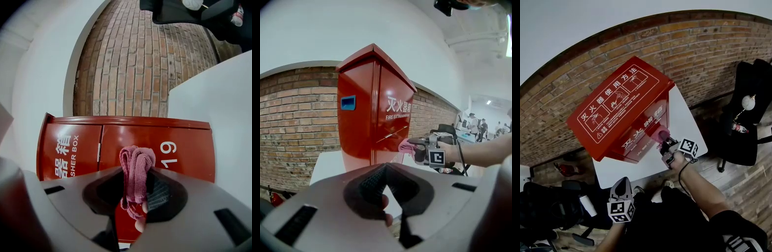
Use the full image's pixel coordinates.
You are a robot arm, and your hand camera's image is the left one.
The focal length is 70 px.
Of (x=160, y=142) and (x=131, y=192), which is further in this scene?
(x=160, y=142)

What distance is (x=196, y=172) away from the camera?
103mm

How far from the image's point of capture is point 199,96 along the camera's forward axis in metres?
0.188

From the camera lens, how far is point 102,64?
0.466 metres

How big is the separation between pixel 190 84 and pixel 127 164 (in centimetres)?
38.8

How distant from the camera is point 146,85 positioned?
459 millimetres

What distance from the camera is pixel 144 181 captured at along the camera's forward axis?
7.1 centimetres

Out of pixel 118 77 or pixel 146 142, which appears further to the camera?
pixel 118 77

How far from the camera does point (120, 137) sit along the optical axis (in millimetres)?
149

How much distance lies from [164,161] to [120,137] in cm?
9.9

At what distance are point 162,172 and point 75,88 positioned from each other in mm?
715

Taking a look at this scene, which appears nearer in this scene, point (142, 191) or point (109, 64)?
point (142, 191)

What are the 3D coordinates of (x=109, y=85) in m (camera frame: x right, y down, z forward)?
(-0.124, -0.279, 0.488)

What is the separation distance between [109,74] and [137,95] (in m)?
0.255

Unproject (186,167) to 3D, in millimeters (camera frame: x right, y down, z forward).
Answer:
(125, 87, 112)

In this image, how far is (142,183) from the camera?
7.0 cm

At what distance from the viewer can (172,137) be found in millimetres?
137
